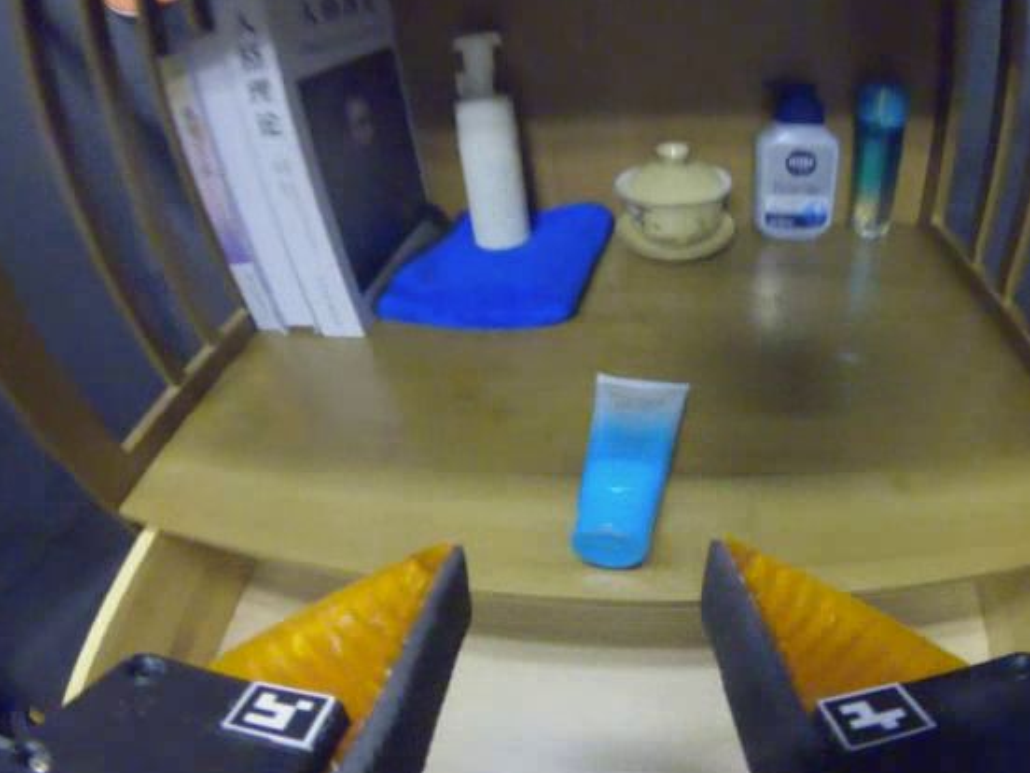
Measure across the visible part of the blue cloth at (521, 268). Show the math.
Physical size ≈ 14.3 cm
Edge pixels: (392, 281), (596, 261)
Size in the image = √((596 − 392)² + (281 − 261)²) = 205 px
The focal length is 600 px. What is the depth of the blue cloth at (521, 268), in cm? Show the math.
Depth = focal length × physical size ÷ size in the image = 600 × 14.3 ÷ 205 = 41.9 cm
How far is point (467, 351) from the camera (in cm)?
36.3
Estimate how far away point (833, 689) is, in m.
0.075
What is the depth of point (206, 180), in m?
0.323
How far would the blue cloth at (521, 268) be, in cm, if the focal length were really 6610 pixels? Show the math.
Depth = focal length × physical size ÷ size in the image = 6610 × 14.3 ÷ 205 = 461.1 cm
